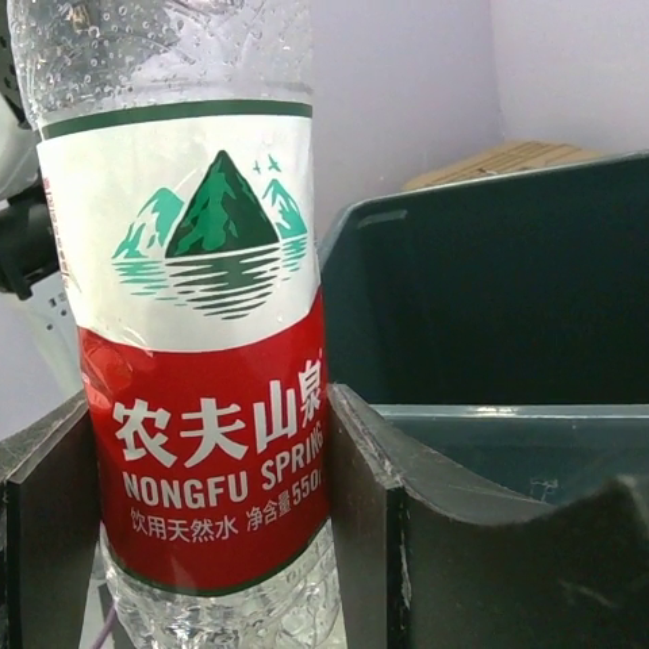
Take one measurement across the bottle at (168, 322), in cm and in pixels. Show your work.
Actual span ≈ 4.9 cm
Opposite edges: (77, 327), (321, 315)
Span in the image = √((321 − 77)² + (327 − 315)²) = 244 px
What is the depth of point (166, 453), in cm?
11.0
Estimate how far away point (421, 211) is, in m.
0.446
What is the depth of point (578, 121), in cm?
85.1
